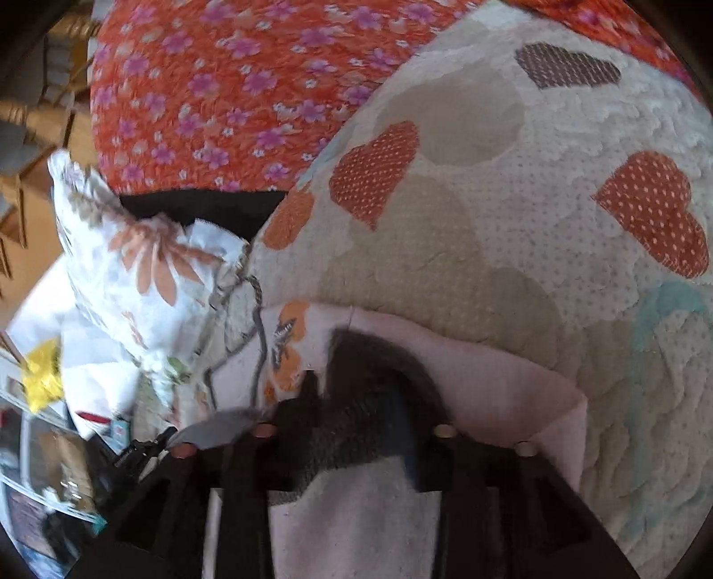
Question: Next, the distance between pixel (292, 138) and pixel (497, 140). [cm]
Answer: They're about 25.3 cm apart.

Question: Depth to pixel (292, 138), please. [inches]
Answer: 11.0 in from the camera.

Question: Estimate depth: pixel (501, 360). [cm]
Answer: 9.1 cm from the camera.

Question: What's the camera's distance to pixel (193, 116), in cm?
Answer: Approximately 21.8 cm.

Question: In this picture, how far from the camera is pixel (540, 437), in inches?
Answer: 2.8 in.

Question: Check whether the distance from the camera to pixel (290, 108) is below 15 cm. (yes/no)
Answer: no

